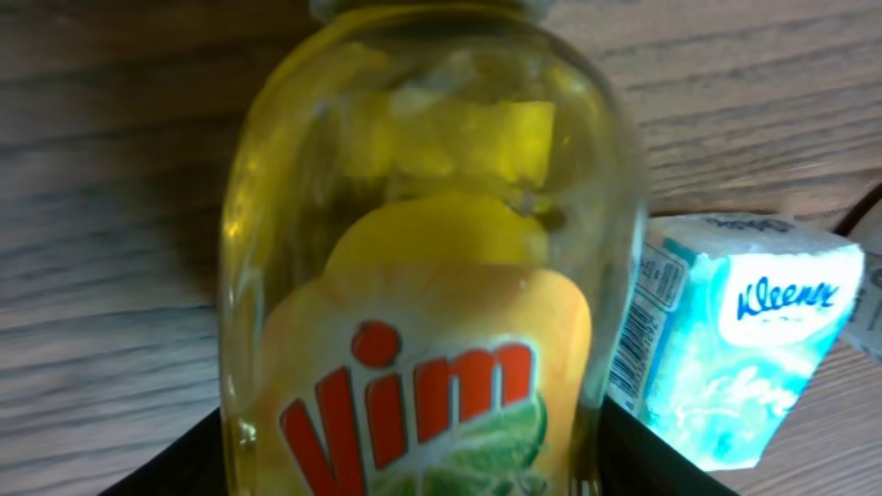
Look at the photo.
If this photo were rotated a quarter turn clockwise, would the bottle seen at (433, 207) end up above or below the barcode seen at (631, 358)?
above
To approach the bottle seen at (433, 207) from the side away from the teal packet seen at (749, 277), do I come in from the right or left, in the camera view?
left
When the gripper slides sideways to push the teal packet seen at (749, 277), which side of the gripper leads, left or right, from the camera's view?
right
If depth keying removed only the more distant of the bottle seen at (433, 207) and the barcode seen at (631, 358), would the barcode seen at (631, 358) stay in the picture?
no
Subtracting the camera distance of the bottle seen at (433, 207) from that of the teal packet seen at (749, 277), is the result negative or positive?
positive
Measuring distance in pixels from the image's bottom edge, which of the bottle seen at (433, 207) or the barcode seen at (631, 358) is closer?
the barcode
